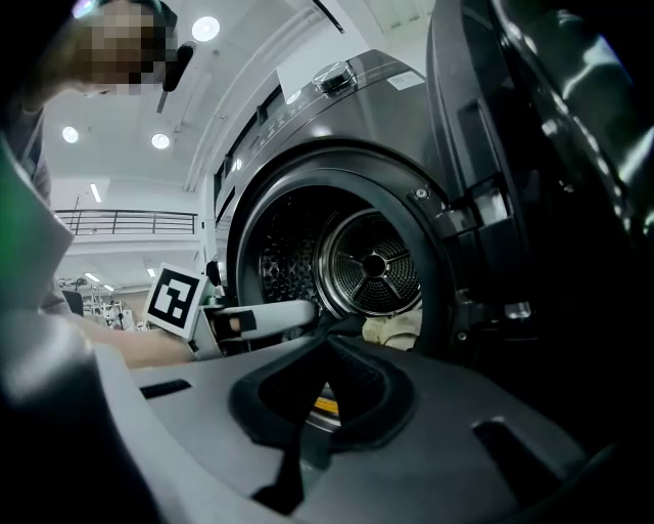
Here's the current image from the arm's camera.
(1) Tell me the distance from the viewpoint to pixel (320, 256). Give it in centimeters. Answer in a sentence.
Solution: It's 72.1 centimeters away.
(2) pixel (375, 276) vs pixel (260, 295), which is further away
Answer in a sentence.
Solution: It's pixel (375, 276).
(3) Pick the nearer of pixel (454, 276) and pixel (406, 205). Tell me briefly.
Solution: Pixel (454, 276), by the look of it.
